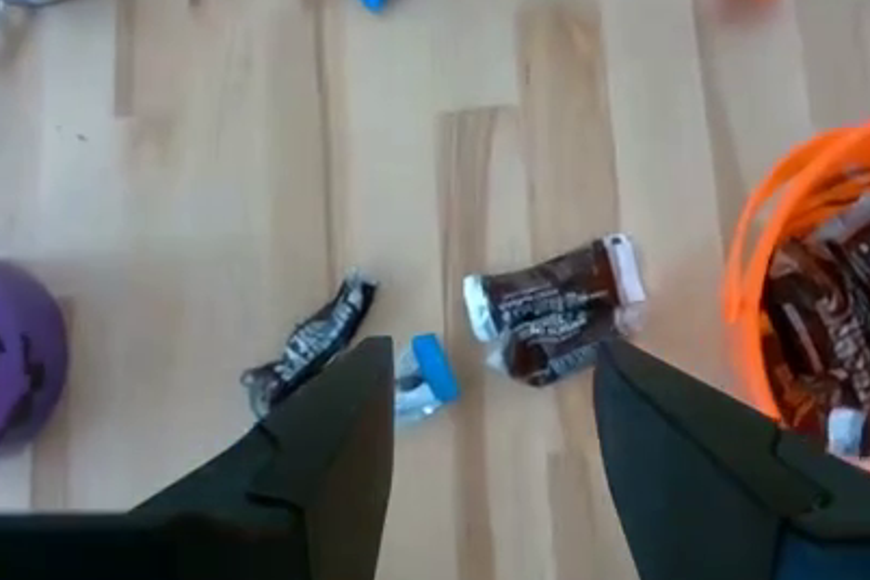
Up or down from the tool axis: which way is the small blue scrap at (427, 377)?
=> Down
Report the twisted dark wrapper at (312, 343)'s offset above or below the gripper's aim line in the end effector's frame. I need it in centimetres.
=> 9.8cm down
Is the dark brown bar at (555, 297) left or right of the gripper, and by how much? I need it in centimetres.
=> 4.5cm right
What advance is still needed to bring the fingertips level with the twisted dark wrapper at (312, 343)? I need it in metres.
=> 0.195m
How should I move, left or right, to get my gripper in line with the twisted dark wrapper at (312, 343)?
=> Left
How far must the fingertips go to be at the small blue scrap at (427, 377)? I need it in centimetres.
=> 20.9cm
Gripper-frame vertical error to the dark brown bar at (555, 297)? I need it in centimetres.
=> 7.5cm down
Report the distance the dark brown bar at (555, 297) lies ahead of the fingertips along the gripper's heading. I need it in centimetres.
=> 19.5cm
